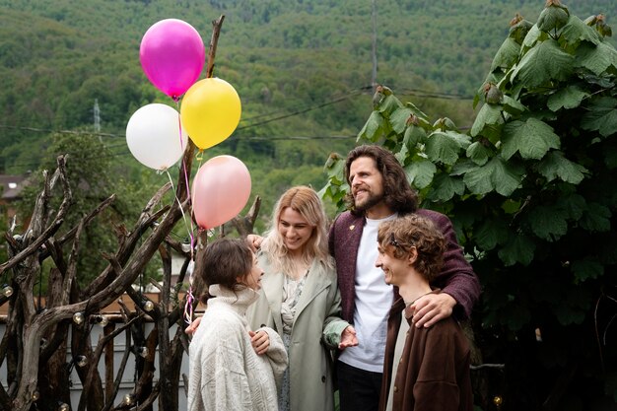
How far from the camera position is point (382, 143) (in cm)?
400

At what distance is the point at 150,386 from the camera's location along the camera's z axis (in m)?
3.56

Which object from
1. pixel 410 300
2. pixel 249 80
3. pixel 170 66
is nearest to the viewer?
pixel 410 300

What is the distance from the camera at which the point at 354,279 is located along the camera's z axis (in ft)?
9.25

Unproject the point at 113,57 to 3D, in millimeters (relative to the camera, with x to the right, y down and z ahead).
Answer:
(-8004, -6079, 32656)

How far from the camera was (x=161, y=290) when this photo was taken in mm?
3574

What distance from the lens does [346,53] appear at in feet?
123

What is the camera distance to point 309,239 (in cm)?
291

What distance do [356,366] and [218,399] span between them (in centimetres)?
57

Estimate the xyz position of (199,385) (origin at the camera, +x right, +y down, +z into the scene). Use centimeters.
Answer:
(-34, 56, 246)

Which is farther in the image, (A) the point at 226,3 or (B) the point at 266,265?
(A) the point at 226,3

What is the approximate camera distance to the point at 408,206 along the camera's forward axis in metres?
2.80

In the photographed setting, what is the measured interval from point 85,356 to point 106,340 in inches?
4.4

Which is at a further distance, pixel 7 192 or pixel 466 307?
pixel 7 192

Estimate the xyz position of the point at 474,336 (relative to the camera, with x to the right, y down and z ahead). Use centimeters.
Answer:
(79, 62, 376)

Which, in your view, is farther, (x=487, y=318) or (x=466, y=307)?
(x=487, y=318)

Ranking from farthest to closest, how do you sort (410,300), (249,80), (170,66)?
(249,80)
(170,66)
(410,300)

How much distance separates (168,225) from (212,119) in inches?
19.0

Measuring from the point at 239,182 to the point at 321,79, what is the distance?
3181 cm

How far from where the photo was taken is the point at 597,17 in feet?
11.9

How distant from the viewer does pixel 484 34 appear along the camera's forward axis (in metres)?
32.7

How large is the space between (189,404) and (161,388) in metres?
1.02

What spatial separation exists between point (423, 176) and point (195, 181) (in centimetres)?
96
